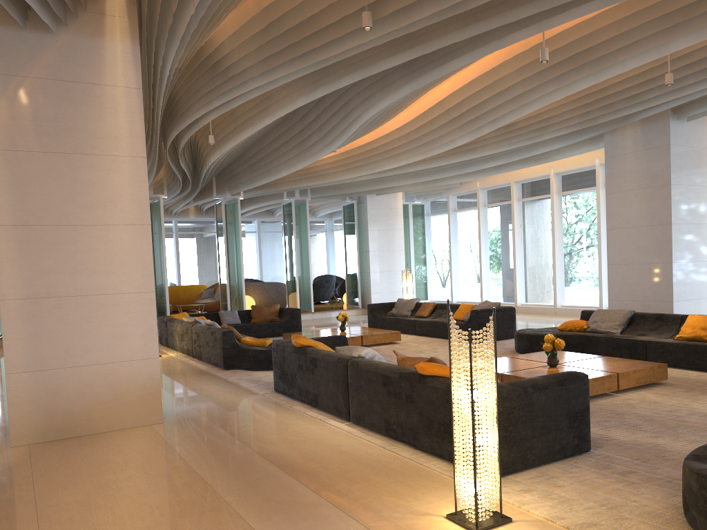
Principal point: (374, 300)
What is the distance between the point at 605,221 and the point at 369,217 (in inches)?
267

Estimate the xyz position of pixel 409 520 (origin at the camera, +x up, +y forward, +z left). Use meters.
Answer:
(-1.20, 3.33, -0.19)

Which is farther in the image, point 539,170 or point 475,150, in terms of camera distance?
point 539,170

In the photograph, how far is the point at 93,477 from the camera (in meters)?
4.29

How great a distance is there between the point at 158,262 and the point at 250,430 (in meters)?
11.5

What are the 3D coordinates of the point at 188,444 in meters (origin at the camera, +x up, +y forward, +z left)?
(-1.19, 5.03, 1.53)

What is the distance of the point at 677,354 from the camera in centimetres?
730

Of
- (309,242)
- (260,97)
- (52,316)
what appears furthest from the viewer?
(309,242)

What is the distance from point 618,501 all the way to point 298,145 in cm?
973

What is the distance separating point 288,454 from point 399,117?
26.1ft

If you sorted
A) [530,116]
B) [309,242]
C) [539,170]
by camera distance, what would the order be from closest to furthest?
1. [530,116]
2. [539,170]
3. [309,242]

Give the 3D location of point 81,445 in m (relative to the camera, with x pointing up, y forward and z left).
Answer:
(-1.22, 5.15, 2.47)

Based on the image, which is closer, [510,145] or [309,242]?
[510,145]

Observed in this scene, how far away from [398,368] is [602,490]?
1.74 meters

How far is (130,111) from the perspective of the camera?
5.60 meters

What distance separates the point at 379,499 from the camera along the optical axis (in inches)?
144

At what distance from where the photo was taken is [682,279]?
32.6 feet

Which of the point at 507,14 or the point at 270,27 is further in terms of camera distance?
the point at 270,27

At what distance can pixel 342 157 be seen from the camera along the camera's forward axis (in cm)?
1356

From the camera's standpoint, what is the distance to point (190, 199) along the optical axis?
1713cm

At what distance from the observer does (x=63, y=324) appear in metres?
5.36

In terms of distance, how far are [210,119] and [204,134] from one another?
2.65m

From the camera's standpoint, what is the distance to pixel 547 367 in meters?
6.59
